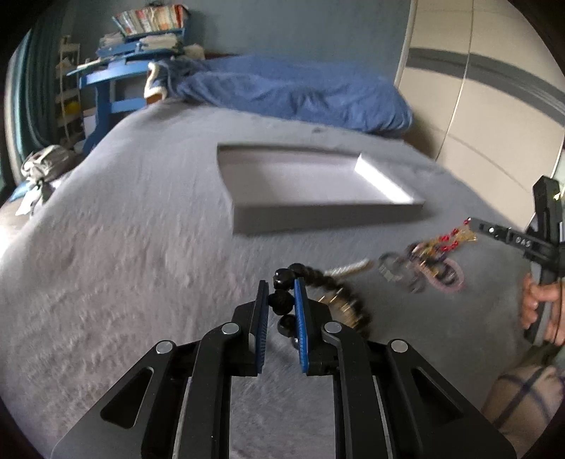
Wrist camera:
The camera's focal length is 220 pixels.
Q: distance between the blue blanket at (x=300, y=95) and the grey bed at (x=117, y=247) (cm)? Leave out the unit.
101.3
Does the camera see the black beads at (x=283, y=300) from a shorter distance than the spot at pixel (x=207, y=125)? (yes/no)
Yes
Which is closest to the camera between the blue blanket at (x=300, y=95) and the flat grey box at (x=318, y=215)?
flat grey box
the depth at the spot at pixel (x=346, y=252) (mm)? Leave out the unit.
220
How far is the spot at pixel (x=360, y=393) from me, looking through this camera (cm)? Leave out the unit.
4.5
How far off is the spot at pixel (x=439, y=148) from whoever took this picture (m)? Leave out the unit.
1.248
